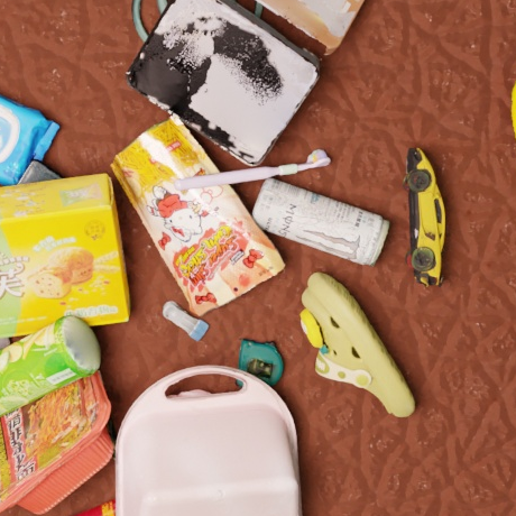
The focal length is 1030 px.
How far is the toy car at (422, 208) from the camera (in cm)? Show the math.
Opposite edges: (421, 149), (429, 286)
True size across the view: about 15.1 cm
Size in the image = sqrt((429 - 421)^2 + (286 - 149)^2) = 137 px
Distance = focal length * true size / size in the image = 1030 * 15.1 / 137 = 113.5 cm
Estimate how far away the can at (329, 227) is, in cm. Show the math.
Opposite edges: (256, 199), (383, 244)
True size across the view: about 15.1 cm
Size in the image = sqrt((383 - 256)^2 + (244 - 199)^2) = 135 px
Distance = focal length * true size / size in the image = 1030 * 15.1 / 135 = 115.2 cm
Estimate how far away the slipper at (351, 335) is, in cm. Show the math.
Opposite edges: (314, 272), (405, 417)
True size across the view: about 19.1 cm
Size in the image = sqrt((405 - 314)^2 + (417 - 272)^2) = 171 px
Distance = focal length * true size / size in the image = 1030 * 19.1 / 171 = 115.0 cm
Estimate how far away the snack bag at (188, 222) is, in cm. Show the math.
Opposite edges: (150, 128), (243, 295)
True size across the view: about 21.4 cm
Size in the image = sqrt((243 - 150)^2 + (295 - 128)^2) = 191 px
Distance = focal length * true size / size in the image = 1030 * 21.4 / 191 = 115.4 cm
